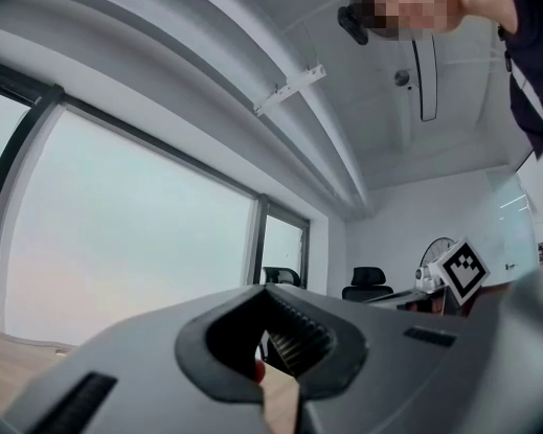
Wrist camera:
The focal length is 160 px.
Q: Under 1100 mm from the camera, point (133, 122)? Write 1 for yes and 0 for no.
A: 1
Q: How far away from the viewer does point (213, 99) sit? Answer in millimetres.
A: Approximately 726 mm.
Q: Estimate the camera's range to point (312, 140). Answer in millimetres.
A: Approximately 998 mm.
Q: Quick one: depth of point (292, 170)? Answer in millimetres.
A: Approximately 1348 mm.
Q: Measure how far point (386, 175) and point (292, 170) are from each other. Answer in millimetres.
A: Approximately 2238 mm.
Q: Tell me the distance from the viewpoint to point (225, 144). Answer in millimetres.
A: Approximately 785 mm.
